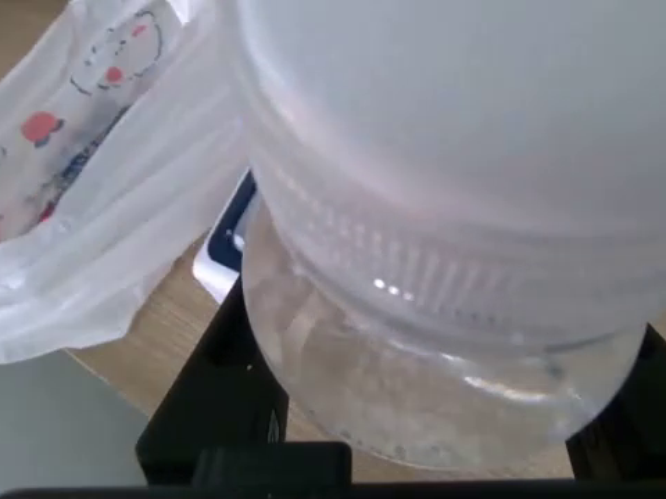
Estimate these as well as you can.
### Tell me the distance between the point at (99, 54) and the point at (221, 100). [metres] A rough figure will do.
Around 0.18 m, point to point.

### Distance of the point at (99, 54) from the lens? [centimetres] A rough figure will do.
40 cm or so.

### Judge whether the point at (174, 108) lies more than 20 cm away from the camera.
yep

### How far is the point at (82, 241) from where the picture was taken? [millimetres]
That's 272 mm.

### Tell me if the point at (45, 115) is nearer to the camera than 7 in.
nope

